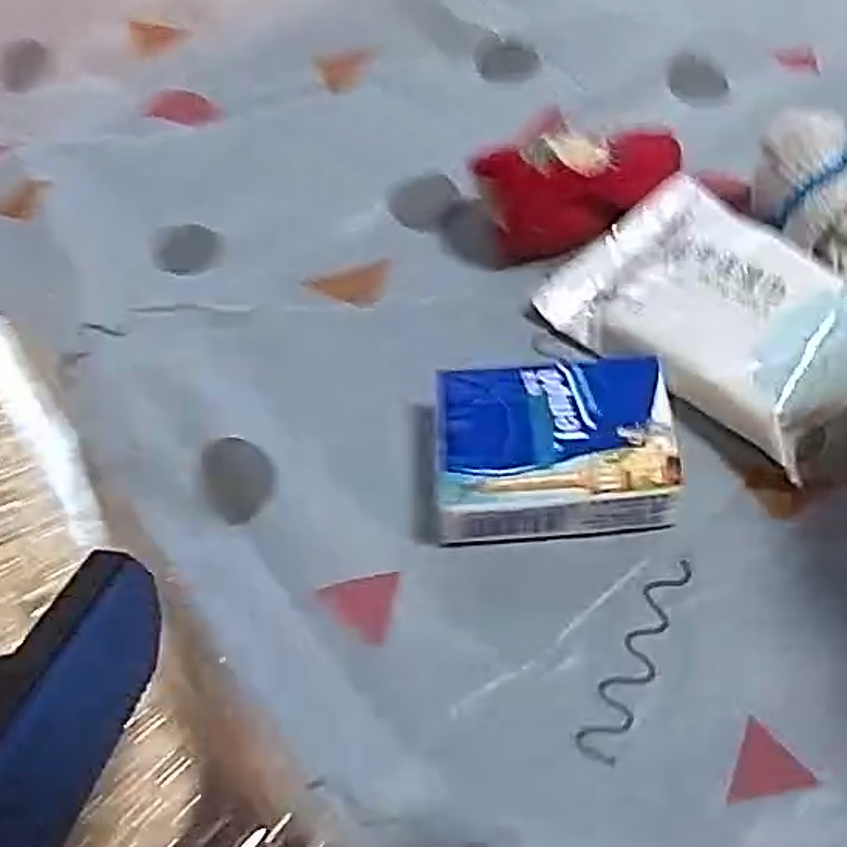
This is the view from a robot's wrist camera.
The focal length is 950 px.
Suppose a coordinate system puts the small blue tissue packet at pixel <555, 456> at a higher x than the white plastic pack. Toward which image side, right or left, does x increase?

Left

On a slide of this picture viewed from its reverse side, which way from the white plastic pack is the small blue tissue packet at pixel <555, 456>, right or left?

Right

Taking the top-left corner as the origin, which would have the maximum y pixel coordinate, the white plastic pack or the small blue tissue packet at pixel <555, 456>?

The small blue tissue packet

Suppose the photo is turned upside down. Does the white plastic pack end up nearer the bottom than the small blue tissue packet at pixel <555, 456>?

Yes

